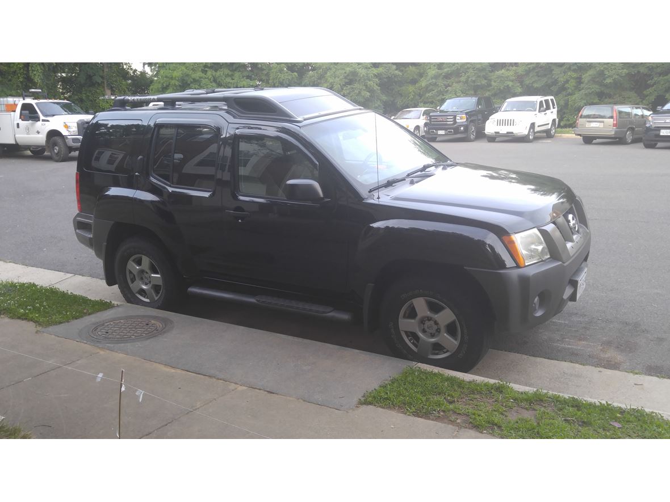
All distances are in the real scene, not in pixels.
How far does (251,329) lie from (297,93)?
82.1 inches

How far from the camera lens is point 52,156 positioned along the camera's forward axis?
21.0 meters

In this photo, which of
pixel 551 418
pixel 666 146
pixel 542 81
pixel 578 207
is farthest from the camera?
pixel 666 146

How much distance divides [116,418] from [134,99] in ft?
11.4

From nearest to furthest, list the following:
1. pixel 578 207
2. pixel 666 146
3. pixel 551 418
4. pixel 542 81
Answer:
pixel 551 418
pixel 578 207
pixel 542 81
pixel 666 146

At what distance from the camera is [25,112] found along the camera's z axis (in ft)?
68.1

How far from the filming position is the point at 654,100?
897 cm

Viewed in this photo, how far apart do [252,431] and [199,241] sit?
7.75 feet

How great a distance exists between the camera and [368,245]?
4.84 metres

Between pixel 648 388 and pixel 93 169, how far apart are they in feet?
17.3

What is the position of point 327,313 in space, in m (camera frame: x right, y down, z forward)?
(-0.06, 0.50, 5.20)

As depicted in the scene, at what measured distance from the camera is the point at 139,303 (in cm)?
648

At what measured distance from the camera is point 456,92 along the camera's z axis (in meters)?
6.09

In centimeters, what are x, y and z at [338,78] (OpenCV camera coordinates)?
(3, -140, 525)

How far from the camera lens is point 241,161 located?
215 inches

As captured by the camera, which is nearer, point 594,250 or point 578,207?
point 578,207

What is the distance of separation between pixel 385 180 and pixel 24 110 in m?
19.0

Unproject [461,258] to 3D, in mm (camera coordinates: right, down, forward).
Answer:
(869, 51, 4441)

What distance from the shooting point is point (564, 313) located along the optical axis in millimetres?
6051

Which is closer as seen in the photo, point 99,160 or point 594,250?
point 99,160

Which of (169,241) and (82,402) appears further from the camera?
(169,241)

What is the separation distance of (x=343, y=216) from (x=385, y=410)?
1577mm

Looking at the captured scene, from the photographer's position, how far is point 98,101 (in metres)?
7.72
